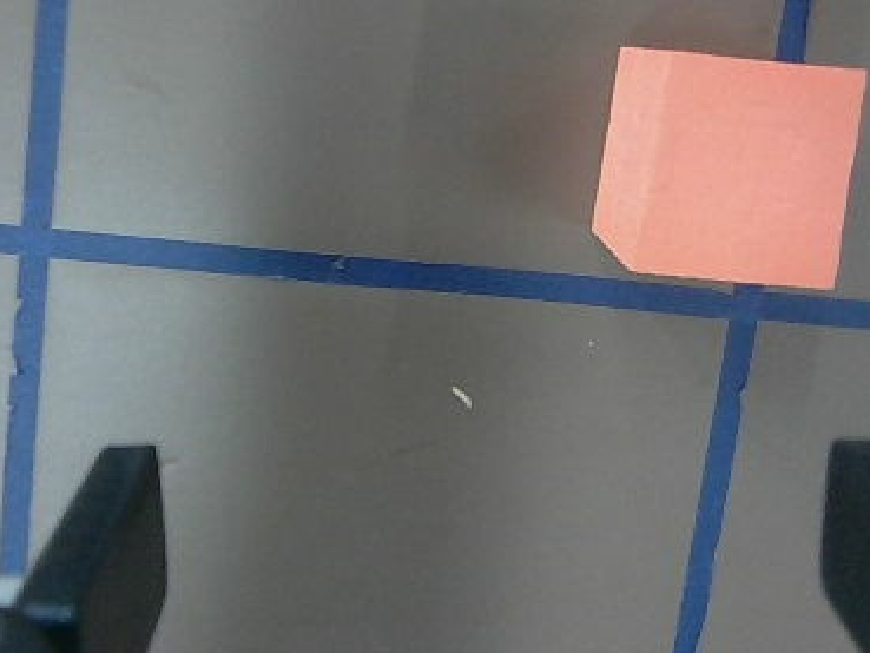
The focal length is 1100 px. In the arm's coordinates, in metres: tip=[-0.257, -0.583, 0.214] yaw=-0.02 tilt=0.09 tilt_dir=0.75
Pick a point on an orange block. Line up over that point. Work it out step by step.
Orange block: pixel (729, 149)
Going straight down, the gripper lands at: (421, 228)
Error right in the image ≈ 0.083 m
Error up in the image ≈ 0.031 m
Image right, in the arm's axes = (cos(yaw), sin(yaw)) = (cos(-0.02), sin(-0.02)) = (1.000, -0.020)
Image up, in the arm's axes = (-sin(yaw), cos(yaw)) = (0.020, 1.000)
Move = error right × image right + error up × image up = 0.083 × (1.000, -0.020) + 0.031 × (0.020, 1.000) = (0.084, 0.029) m
Goal = tip + move = (-0.257, -0.583) + (0.084, 0.029) = (-0.173, -0.554) m
Distance to move = √(0.084² + 0.029²) = 0.089 m
Lined up already (within 0.02 m)? 0.089 ≥ 0.02, so no
